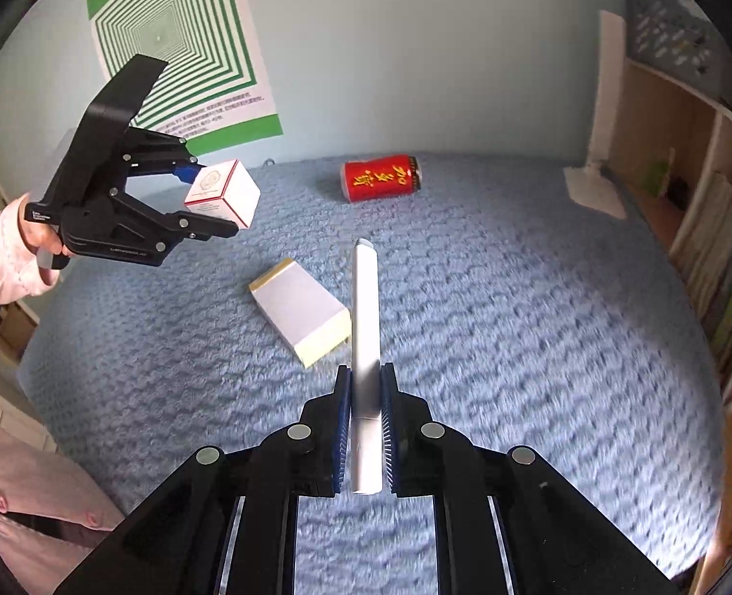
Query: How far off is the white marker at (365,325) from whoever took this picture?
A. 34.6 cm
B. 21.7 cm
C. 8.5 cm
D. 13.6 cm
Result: D
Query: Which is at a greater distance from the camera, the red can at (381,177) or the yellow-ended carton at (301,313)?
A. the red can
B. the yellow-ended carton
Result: A
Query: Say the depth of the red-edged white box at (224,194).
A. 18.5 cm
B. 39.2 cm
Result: A
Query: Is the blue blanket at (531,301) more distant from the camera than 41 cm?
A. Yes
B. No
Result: B
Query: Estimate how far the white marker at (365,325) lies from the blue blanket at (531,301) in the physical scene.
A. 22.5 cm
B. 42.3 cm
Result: A
